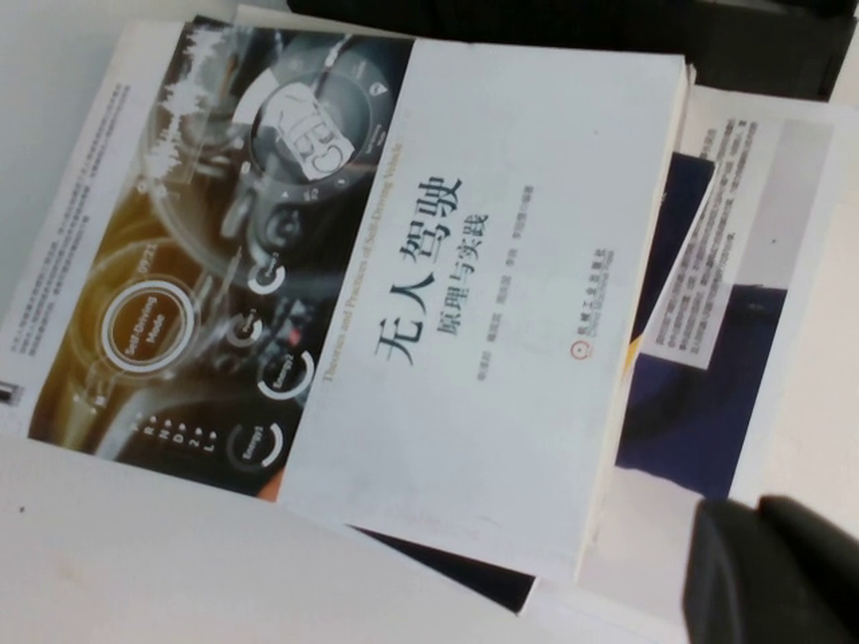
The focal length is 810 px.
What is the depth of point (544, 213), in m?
0.296
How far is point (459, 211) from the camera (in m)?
0.305
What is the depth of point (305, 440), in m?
0.292
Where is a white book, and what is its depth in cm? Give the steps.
Pixel: (332, 281)
Edges: (280, 501), (395, 39)
Apparent span = √((395 - 280)² + (501 - 39)²) = 476 px
Real span ≈ 19.1 cm
Depth = focal length · real span / apparent span = 810 · 19.1 / 476 = 32.5 cm
